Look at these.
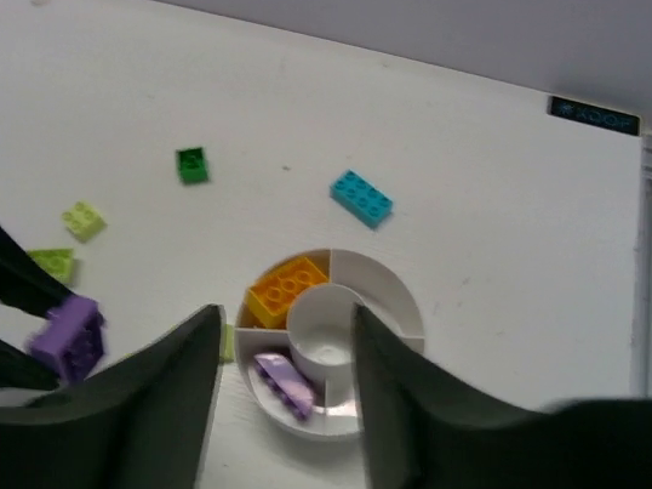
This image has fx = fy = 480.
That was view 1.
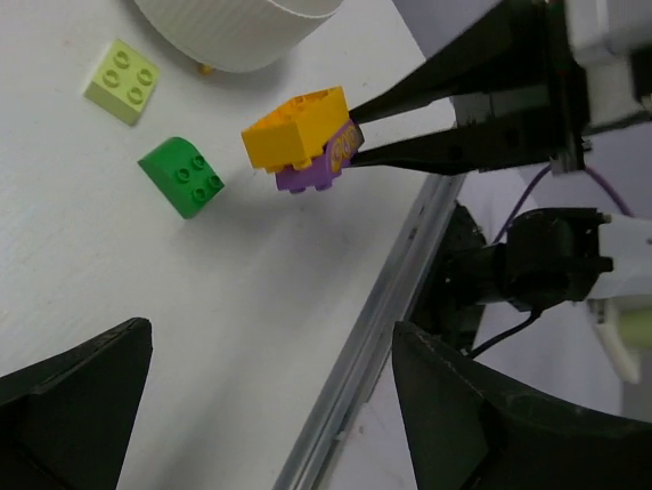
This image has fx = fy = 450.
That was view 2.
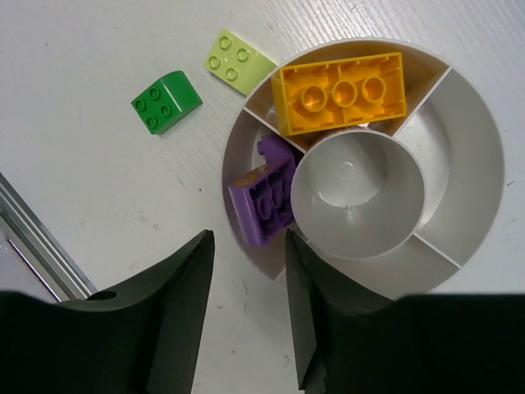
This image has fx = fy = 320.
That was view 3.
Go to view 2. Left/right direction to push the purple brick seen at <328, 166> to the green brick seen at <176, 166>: left.
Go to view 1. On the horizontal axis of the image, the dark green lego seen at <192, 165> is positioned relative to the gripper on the left.
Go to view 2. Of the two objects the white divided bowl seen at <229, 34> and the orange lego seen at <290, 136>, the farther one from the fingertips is the white divided bowl.
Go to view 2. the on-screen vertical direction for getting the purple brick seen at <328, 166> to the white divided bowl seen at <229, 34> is up
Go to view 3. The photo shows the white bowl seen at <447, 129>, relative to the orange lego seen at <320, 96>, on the right.
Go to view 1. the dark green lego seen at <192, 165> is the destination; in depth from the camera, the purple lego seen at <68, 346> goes farther
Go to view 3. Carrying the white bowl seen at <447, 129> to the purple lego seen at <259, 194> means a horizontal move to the left in the frame.
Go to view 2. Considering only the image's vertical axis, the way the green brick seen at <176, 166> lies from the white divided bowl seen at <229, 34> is down.
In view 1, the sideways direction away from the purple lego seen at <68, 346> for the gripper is right.
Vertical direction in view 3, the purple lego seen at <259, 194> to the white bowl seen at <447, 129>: up.
